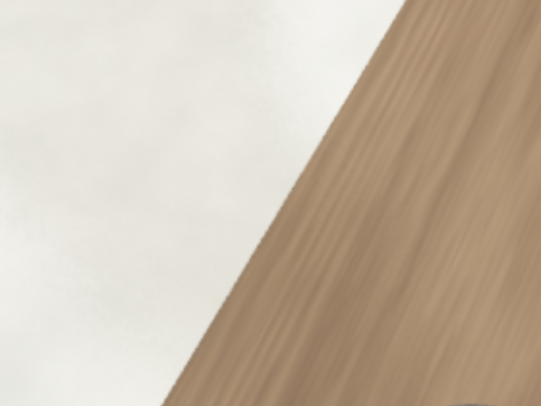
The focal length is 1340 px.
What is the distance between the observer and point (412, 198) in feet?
1.702

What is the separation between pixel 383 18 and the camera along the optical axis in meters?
0.569

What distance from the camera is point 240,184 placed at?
51.9 centimetres

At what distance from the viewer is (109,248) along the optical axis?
0.501 m

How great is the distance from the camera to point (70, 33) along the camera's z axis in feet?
1.837

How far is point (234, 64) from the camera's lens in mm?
553
